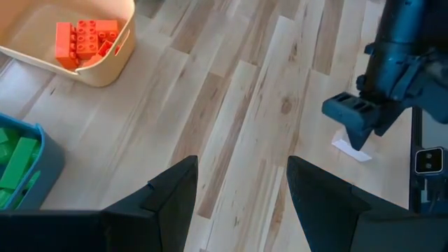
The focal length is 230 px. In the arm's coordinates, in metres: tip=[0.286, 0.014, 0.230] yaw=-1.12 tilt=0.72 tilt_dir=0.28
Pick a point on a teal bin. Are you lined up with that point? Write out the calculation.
Teal bin: pixel (26, 199)
Where the gripper would land if lowered vertically: (208, 198)
Offset right in the image ~ -0.216 m
Offset up in the image ~ -0.006 m
Image right, in the arm's axes = (cos(yaw), sin(yaw)) = (cos(-1.12), sin(-1.12)) = (0.436, -0.900)
Image up, in the arm's axes = (-sin(yaw), cos(yaw)) = (0.900, 0.436)
Move = offset right * image right + offset up * image up = -0.216 * (0.436, -0.900) + (-0.006) * (0.900, 0.436) = (-0.100, 0.192) m
New position = tip + move = (0.286, 0.014) + (-0.100, 0.192) = (0.186, 0.206) m
Distance to move = sqrt((-0.100)**2 + 0.192**2) = 0.216 m
Lined up (within 0.02 m)? 0.216 >= 0.02, so no
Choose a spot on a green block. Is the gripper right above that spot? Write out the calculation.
Green block: pixel (21, 161)
Where the gripper would land if lowered vertically: (208, 198)
Offset right in the image ~ -0.241 m
Offset up in the image ~ 0.039 m
Image right, in the arm's axes = (cos(yaw), sin(yaw)) = (cos(-1.12), sin(-1.12)) = (0.436, -0.900)
Image up, in the arm's axes = (-sin(yaw), cos(yaw)) = (0.900, 0.436)
Move = offset right * image right + offset up * image up = -0.241 * (0.436, -0.900) + 0.039 * (0.900, 0.436) = (-0.070, 0.234) m
New position = tip + move = (0.286, 0.014) + (-0.070, 0.234) = (0.216, 0.248) m
Distance to move = sqrt((-0.070)**2 + 0.234**2) = 0.244 m
Lined up (within 0.02 m)? 0.244 >= 0.02, so no
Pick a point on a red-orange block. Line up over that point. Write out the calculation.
Red-orange block: pixel (66, 31)
Where the gripper would land if lowered vertically: (208, 198)
Offset right in the image ~ -0.233 m
Offset up in the image ~ 0.244 m
Image right, in the arm's axes = (cos(yaw), sin(yaw)) = (cos(-1.12), sin(-1.12)) = (0.436, -0.900)
Image up, in the arm's axes = (-sin(yaw), cos(yaw)) = (0.900, 0.436)
Move = offset right * image right + offset up * image up = -0.233 * (0.436, -0.900) + 0.244 * (0.900, 0.436) = (0.118, 0.316) m
New position = tip + move = (0.286, 0.014) + (0.118, 0.316) = (0.404, 0.330) m
Distance to move = sqrt(0.118**2 + 0.316**2) = 0.337 m
Already lined up (within 0.02 m)? 0.337 >= 0.02, so no
